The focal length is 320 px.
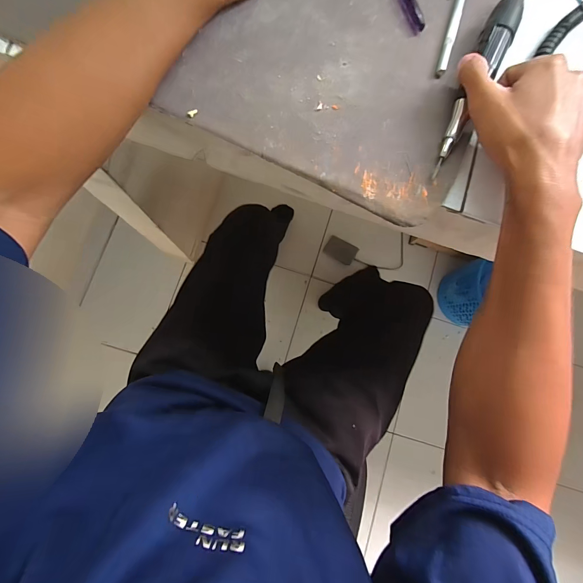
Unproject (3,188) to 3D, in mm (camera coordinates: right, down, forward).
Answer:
(-179, -64, 199)

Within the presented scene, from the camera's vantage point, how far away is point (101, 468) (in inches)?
10.07

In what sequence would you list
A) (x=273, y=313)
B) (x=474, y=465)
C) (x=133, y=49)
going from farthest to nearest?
(x=273, y=313) > (x=474, y=465) > (x=133, y=49)

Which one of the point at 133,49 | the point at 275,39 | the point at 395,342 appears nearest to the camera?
the point at 133,49

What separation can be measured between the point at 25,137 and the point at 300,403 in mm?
452

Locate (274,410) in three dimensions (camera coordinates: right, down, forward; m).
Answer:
(-0.021, 0.158, 0.426)

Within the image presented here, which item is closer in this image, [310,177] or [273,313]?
[310,177]

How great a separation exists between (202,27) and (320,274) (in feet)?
2.671

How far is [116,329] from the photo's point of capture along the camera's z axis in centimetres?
107.3

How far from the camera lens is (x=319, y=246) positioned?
1.052 meters

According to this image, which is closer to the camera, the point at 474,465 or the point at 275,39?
the point at 474,465

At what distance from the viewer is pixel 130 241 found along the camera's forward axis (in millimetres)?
1053

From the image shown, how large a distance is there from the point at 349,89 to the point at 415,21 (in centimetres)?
9.4

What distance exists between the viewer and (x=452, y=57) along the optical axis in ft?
0.940

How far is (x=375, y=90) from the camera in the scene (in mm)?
281

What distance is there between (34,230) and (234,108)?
0.586 feet

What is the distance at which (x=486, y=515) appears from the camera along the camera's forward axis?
22.5cm

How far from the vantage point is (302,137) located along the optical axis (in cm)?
27.2

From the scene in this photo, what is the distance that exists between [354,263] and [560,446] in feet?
2.775

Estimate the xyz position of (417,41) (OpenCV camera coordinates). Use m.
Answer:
(0.118, -0.233, 0.291)

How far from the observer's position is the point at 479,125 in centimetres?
25.2

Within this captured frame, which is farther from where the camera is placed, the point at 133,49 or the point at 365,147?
the point at 365,147
